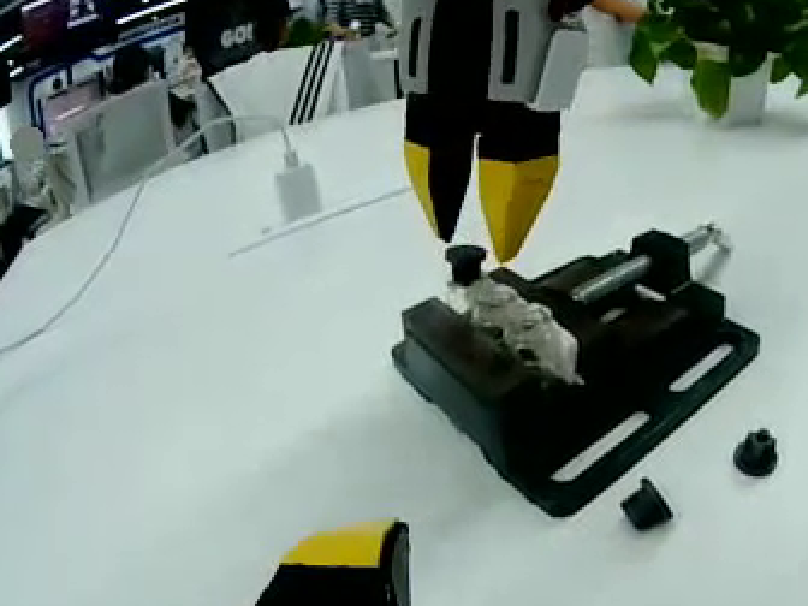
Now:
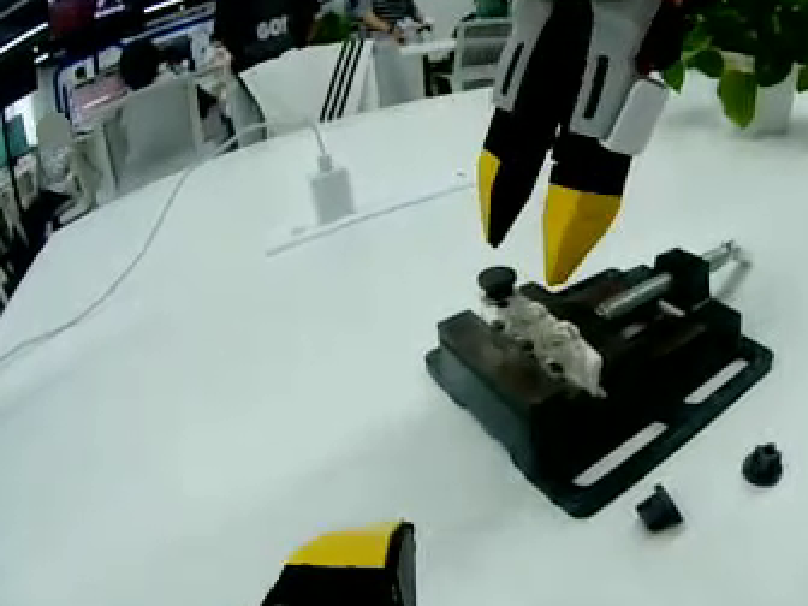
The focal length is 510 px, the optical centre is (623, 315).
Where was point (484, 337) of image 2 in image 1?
[450, 325]
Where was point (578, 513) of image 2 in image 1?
[558, 512]
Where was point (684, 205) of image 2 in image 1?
[661, 192]
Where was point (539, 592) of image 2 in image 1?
[518, 601]
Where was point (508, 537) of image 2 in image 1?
[482, 541]
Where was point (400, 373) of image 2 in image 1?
[367, 369]
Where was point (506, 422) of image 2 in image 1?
[475, 415]
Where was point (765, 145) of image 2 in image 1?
[741, 135]
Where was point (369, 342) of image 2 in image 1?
[333, 338]
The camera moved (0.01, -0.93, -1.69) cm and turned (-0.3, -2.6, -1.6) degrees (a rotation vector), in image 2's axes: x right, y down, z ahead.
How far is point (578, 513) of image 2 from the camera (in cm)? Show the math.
Same point in image 1: (558, 512)
Lens distortion: too large to triangulate
Depth by eye ≈ 19.4 cm
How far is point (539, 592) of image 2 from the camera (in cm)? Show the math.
Same point in image 1: (518, 601)
Lens distortion: too large to triangulate
Depth by eye ≈ 16.7 cm
